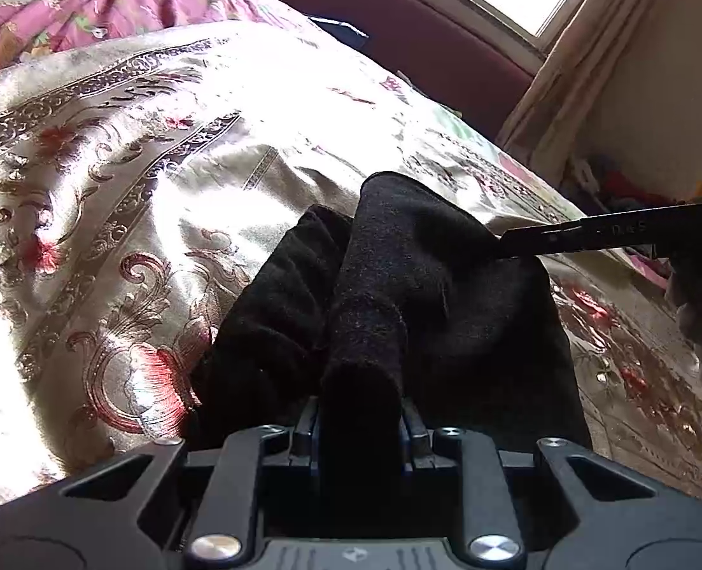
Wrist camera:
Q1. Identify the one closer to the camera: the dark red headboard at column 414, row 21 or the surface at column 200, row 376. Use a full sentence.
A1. Between the surface at column 200, row 376 and the dark red headboard at column 414, row 21, the nearer to the camera turns out to be the surface at column 200, row 376.

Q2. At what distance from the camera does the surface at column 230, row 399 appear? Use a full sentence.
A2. Seen from the camera, the surface at column 230, row 399 lies at a depth of 160 millimeters.

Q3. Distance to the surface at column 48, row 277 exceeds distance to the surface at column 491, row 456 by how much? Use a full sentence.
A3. In this image, the surface at column 48, row 277 is behind the surface at column 491, row 456 by roughly 94 millimeters.

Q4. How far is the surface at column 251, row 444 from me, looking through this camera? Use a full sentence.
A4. From the viewpoint of this photo, the surface at column 251, row 444 is 90 millimeters away.

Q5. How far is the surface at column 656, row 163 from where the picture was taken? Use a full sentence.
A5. Looking through the camera, the surface at column 656, row 163 is about 1938 millimeters away.

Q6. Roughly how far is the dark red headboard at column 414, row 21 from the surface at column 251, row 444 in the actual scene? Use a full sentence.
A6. A string stretched from the dark red headboard at column 414, row 21 to the surface at column 251, row 444 would measure 2164 millimeters.

